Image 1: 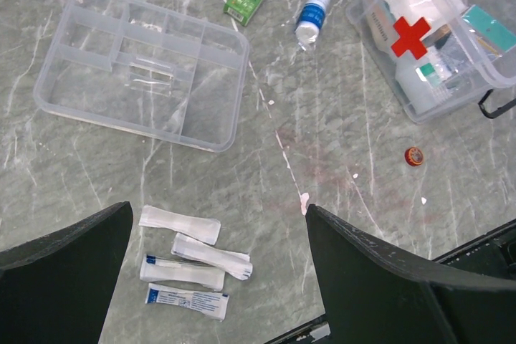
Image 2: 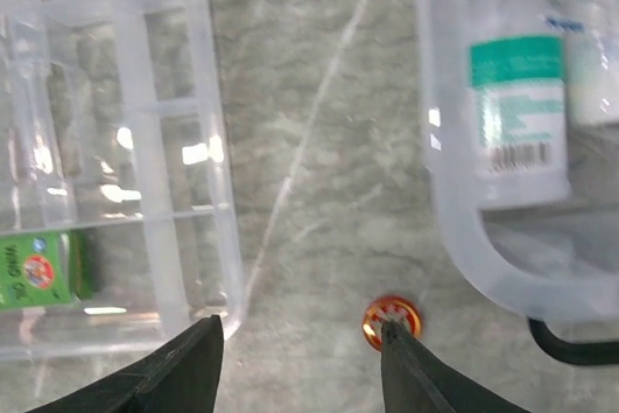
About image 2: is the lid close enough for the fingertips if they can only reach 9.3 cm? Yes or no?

No.

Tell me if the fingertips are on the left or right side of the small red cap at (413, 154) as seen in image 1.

left

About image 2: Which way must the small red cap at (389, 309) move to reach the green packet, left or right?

left

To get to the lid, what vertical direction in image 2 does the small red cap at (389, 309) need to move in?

up

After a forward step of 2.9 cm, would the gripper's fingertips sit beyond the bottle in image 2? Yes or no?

No.

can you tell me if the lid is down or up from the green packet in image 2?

up

